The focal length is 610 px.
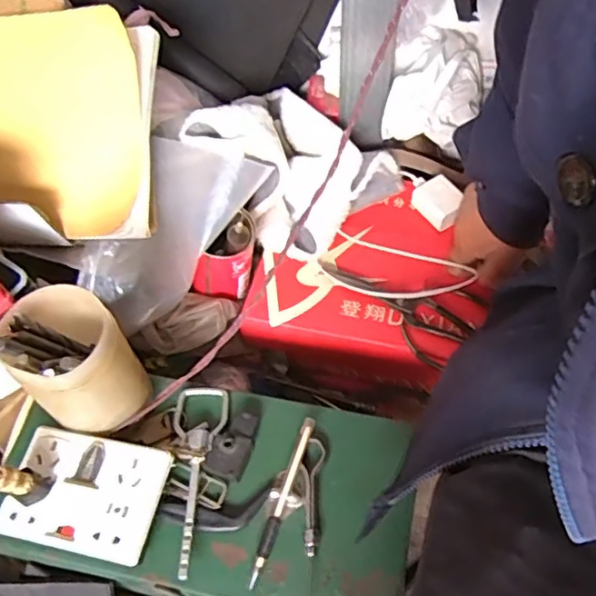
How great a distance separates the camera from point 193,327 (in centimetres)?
62.3

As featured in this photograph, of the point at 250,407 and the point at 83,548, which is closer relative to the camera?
the point at 83,548

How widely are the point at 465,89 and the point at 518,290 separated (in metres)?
0.377

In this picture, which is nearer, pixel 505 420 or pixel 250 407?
pixel 505 420

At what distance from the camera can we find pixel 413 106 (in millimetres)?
632

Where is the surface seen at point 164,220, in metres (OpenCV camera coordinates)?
(-0.133, -0.077, 0.621)

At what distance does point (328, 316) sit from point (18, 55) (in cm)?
37.2

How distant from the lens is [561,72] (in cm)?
19.0

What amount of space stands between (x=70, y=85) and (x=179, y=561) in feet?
1.393

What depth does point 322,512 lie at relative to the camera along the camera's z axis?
45.5 cm

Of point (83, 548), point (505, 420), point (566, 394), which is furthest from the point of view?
point (83, 548)

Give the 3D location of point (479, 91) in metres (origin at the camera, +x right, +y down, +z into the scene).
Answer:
(0.203, -0.229, 0.674)

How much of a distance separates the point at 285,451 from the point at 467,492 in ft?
0.795

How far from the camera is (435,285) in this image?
0.623 meters

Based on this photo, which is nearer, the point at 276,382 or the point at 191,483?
the point at 191,483

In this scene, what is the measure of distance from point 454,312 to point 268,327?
18.9 cm

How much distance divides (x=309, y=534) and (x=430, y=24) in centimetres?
53.0

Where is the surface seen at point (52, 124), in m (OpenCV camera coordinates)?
(-0.228, -0.160, 0.583)

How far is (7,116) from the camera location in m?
0.587

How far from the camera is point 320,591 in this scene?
42.1 centimetres

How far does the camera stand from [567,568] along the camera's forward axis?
213 mm

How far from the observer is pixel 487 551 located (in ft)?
0.746

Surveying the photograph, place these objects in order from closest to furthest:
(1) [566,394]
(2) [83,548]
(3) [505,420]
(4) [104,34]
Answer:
(1) [566,394]
(3) [505,420]
(2) [83,548]
(4) [104,34]
